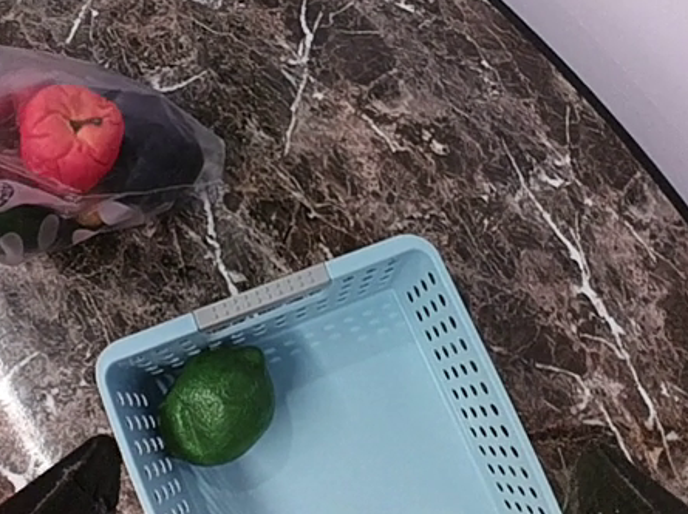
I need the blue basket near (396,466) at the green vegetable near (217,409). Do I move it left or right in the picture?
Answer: left
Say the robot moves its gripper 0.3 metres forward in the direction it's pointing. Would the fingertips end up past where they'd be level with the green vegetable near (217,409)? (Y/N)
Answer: Y
